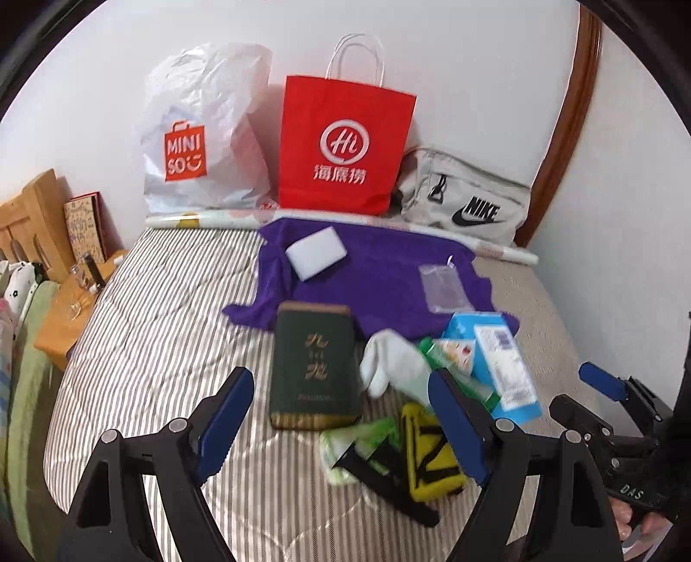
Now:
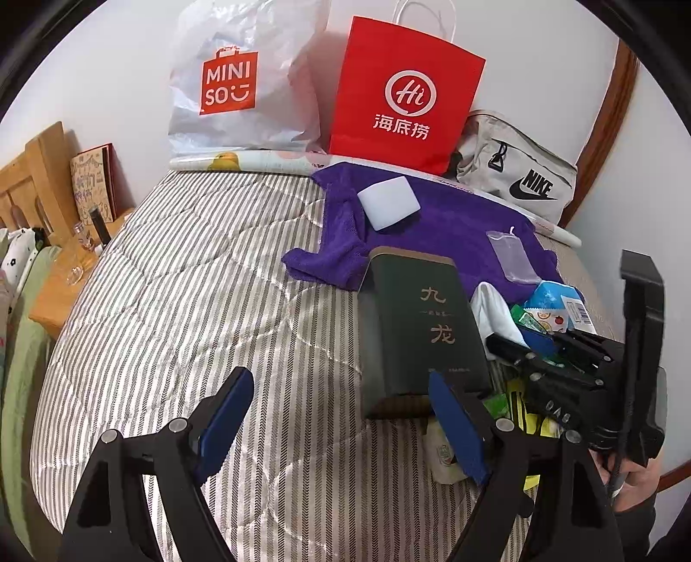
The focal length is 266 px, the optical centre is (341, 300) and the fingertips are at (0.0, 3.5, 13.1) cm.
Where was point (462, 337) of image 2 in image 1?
[333, 373]
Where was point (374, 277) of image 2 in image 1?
[275, 328]
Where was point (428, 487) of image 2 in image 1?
[324, 487]
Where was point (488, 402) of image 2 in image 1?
[370, 426]
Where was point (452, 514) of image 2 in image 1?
[346, 511]
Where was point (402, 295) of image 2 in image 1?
[292, 342]
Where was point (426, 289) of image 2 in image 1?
[312, 337]
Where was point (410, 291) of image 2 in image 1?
[299, 338]
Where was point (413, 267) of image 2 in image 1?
[306, 319]
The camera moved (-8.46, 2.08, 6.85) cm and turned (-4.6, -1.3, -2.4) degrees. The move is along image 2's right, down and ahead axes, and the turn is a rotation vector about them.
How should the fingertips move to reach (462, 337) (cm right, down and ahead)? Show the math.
In image 1: (333, 373)
Lens distortion: too large to triangulate
Depth ≈ 16.5 cm
Right of the camera ≈ 8.2 cm
Down from the camera ≈ 2.5 cm
From the fingertips = (right, down, depth) − fingertips = (8.2, 2.5, 16.5) − (0.0, 3.5, 13.1) = (8.2, -1.0, 3.4) cm
If I closed now, would that point be between the fingertips? no
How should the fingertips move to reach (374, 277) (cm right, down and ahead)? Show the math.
In image 1: (275, 328)
Lens distortion: small
With the camera's turn undone = (275, 328) rotated by (4.6, 1.3, 2.4) degrees = (281, 304)
Disparity in x = 281 − 374 = -93 px
Pixels from centre = 281 − 341 = -60 px
Depth = (focal length × move right − pixels from centre × move ahead) ÷ disparity = (266 × (-8.46) − (-60) × 6.85) ÷ (-93) = (-2250.36 − (-411)) ÷ (-93) = -1839.36 ÷ (-93) = 19.8 cm
Right of the camera = (x − centre x) × depth ÷ focal length = (374 − 341) × 19.8 ÷ 266 = 2.5 cm
Down from the camera = (y − centre y) × depth ÷ focal length = (277 − 300) × 19.8 ÷ 266 = -1.7 cm
From the fingertips = (right, down, depth) − fingertips = (2.5, -1.7, 19.8) − (0.0, 3.5, 13.1) = (2.5, -5.2, 6.7) cm
If I closed now, would that point be between the fingertips? no
